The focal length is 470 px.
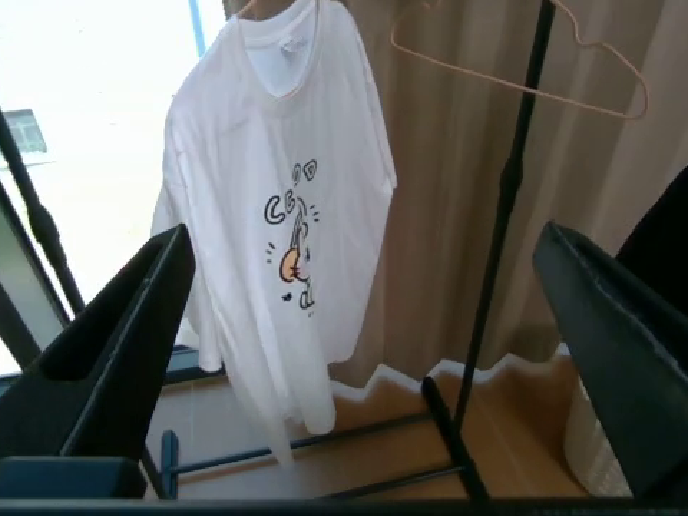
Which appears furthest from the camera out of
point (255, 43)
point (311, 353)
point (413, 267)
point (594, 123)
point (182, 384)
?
point (182, 384)

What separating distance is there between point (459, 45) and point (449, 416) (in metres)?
0.960

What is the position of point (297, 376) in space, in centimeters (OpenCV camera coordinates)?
(-8.3, 21.2, 84.0)

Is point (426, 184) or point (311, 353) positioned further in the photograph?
point (426, 184)

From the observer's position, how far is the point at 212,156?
513 millimetres

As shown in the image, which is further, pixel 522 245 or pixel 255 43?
pixel 522 245

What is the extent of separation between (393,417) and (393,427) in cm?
3.3

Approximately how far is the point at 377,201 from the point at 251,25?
1.329 feet

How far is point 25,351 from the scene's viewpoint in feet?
3.767

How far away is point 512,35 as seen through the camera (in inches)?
34.43

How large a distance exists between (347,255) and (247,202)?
1.172 ft

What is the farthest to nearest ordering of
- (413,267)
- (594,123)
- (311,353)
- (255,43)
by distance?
(413,267) → (594,123) → (311,353) → (255,43)

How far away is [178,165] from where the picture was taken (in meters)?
0.465

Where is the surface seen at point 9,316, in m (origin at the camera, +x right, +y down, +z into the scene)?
(-0.779, 0.136, 1.071)

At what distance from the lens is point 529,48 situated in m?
0.890

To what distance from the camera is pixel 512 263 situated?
1204mm

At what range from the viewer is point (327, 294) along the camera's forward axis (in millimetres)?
947

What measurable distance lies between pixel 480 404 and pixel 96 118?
126.2 cm

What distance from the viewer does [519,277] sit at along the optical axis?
1.238 m

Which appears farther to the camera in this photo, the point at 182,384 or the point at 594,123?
the point at 182,384

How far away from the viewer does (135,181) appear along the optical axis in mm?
1128

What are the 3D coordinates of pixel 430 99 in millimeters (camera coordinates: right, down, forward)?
(165, -300, 896)

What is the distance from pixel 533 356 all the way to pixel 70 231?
138.3 cm
